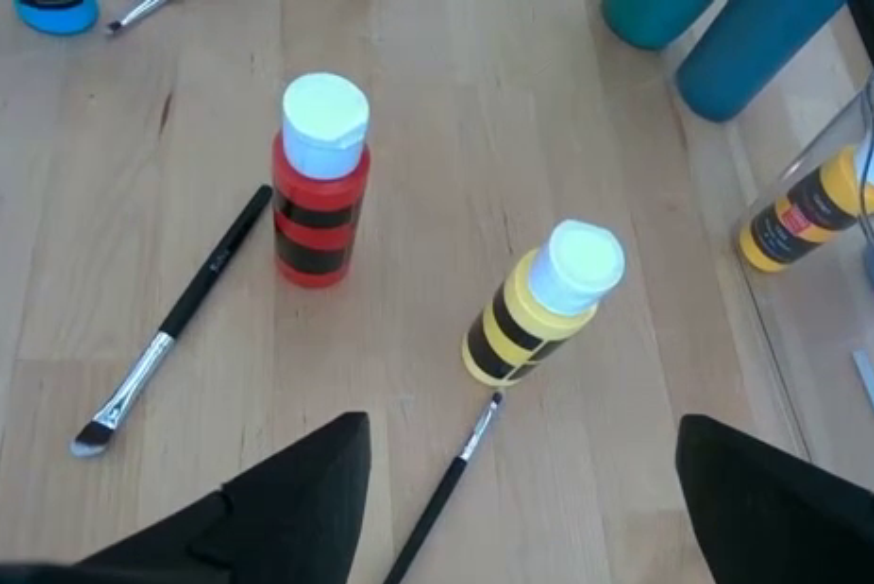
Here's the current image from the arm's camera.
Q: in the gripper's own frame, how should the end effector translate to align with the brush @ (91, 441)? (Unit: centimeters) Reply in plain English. Shift 15.0cm to the left and 5.9cm down.
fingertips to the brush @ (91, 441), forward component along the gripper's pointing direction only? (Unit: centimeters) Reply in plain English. 9.9cm ahead.
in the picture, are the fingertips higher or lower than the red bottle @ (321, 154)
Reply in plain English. In the picture, the fingertips appear lower than the red bottle @ (321, 154).
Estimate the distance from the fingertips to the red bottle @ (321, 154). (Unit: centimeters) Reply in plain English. The red bottle @ (321, 154) is 12.9cm away.
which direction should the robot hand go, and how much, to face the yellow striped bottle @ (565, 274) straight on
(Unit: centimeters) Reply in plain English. Just 1.9cm to the right and 0.4cm up.
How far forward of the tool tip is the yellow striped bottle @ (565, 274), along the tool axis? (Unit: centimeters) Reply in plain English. Estimated 9.7cm.
